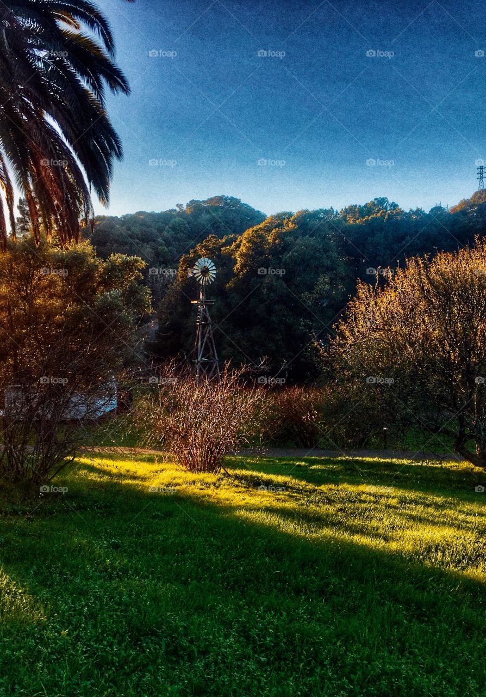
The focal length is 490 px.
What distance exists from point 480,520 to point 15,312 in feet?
48.2

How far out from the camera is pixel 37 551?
4875 mm

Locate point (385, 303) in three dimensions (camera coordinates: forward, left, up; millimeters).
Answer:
(14398, -4232, 1330)

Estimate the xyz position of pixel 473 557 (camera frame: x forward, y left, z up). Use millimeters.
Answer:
(5570, -2647, -2392)

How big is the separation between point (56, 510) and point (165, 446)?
465cm

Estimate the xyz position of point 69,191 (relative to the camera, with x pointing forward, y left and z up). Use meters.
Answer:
(10.19, 3.63, 3.28)

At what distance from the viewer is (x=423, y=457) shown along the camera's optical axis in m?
16.5

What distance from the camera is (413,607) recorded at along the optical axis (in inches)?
171

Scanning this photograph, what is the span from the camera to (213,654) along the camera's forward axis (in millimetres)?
3510

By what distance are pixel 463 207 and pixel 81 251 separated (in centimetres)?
3217

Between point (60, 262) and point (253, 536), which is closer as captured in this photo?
point (253, 536)

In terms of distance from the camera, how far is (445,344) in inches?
492

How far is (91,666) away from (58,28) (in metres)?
10.5

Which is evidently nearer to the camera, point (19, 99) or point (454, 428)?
point (19, 99)

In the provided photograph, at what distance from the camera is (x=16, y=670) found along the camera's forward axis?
3.22 m

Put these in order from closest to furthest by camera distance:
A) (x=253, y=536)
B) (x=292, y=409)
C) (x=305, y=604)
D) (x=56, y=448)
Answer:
(x=305, y=604)
(x=253, y=536)
(x=56, y=448)
(x=292, y=409)

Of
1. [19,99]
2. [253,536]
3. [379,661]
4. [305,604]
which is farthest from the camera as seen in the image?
[19,99]

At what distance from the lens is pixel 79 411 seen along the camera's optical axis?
6.90 m

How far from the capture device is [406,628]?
403cm

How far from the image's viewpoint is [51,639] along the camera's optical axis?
350 cm

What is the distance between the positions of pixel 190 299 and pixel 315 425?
58.8 ft

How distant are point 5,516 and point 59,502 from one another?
0.77m

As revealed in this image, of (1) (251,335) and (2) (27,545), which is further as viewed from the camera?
(1) (251,335)
